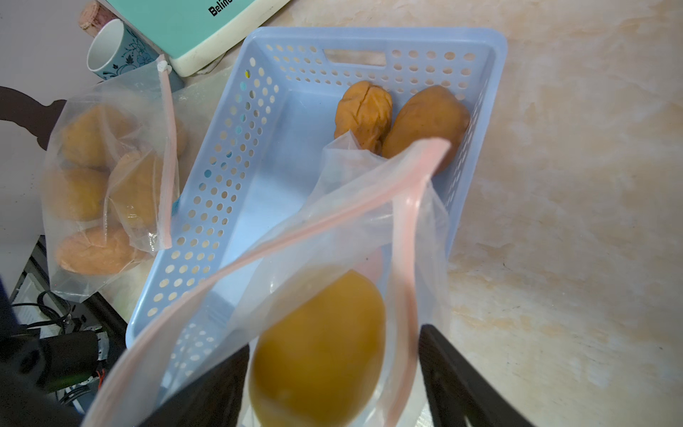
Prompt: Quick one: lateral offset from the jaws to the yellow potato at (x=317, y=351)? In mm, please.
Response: left 7

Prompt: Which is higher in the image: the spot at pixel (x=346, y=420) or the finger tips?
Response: the finger tips

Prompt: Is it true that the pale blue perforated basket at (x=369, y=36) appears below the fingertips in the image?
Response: no

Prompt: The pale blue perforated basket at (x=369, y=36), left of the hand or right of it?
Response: right

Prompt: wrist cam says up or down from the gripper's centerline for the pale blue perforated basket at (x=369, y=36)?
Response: up

